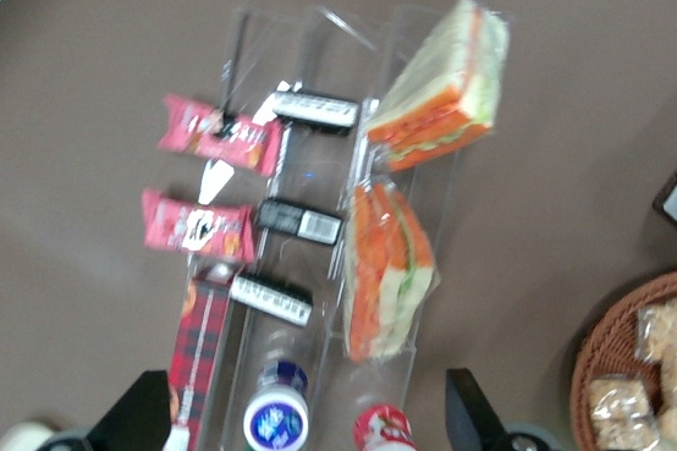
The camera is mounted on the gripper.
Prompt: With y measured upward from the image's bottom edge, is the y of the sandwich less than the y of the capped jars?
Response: no

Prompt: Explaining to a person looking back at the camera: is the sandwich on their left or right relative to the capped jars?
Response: left

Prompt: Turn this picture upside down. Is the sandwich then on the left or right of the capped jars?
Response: left

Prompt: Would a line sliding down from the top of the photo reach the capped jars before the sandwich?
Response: no

